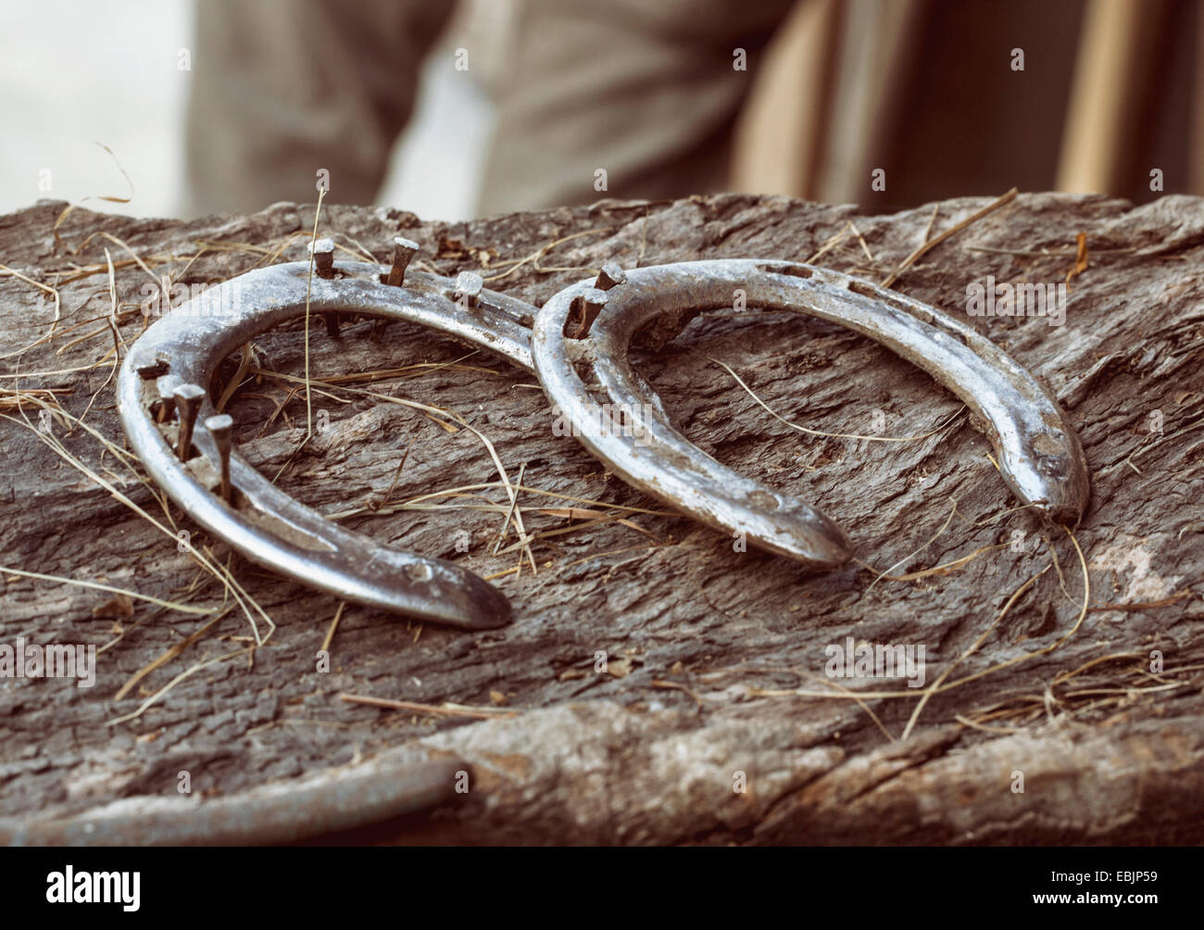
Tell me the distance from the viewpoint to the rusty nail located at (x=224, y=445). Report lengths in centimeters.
Somewhere near 39.3 centimeters.
